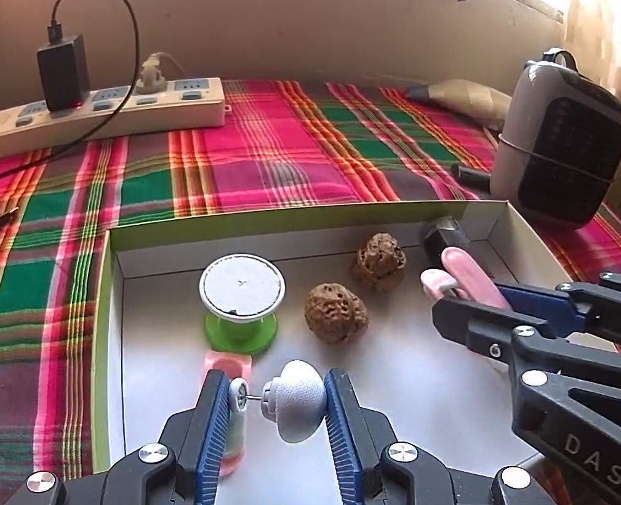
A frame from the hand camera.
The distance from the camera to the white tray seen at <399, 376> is 16.4 centimeters.
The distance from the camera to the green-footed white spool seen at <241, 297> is 14.3 centimeters.
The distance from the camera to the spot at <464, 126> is 42.9 centimeters.
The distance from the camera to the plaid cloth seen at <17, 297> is 16.0 centimeters.
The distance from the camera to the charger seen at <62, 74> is 25.8 centimeters.
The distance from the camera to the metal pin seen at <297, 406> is 10.1 centimeters.
